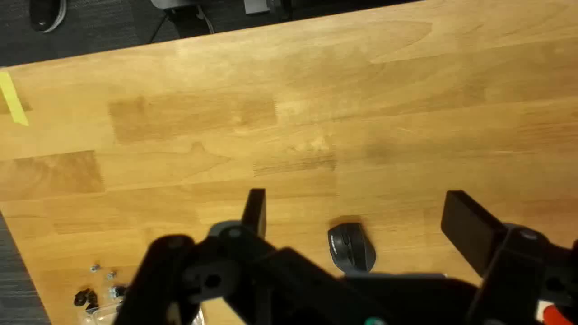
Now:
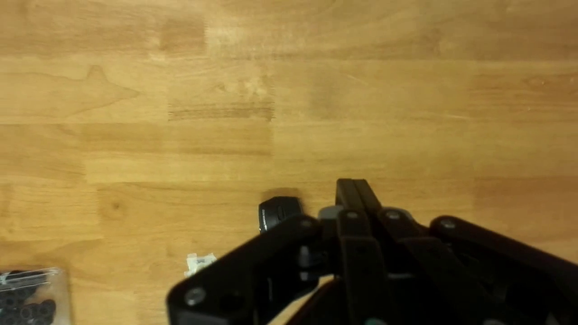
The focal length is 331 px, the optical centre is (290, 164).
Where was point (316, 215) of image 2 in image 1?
[377, 238]
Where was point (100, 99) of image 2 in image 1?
[202, 165]
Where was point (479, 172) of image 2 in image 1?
[526, 197]
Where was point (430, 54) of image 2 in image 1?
[475, 101]
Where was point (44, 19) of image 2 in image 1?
[155, 112]
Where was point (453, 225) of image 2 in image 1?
on the gripper
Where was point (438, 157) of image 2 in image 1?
[486, 187]
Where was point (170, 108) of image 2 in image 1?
[254, 167]
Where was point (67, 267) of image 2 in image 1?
hidden
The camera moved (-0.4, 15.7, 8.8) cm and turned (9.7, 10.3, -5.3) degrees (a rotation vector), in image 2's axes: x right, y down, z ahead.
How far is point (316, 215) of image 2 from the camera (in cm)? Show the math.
Same point in image 1: (377, 238)
Lens distortion: small
Without the rotation = (377, 238) rotated by (-9.7, -10.3, 5.3) degrees = (309, 302)
Disparity in y = 302 - 215 = 87 px
Pixels from centre = 302 - 164 = 138 px
Depth = (focal length * move down - pixels from centre * move ahead) / disparity = (331 * 15.7 - 138 * 8.8) / 87 = (5196.7 - 1214.4) / 87 = 3982.3 / 87 = 45.8 cm
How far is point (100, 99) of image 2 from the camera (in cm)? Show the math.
Same point in image 1: (202, 165)
Lens distortion: small
Without the rotation = (202, 165) rotated by (-9.7, -10.3, 5.3) degrees = (130, 212)
Disparity in y = 212 - 99 = 113 px
Pixels from centre = 212 - 164 = 48 px
Depth = (focal length * move down - pixels from centre * move ahead) / disparity = (331 * 15.7 - 48 * 8.8) / 113 = (5196.7 - 422.4) / 113 = 4774.3 / 113 = 42.3 cm
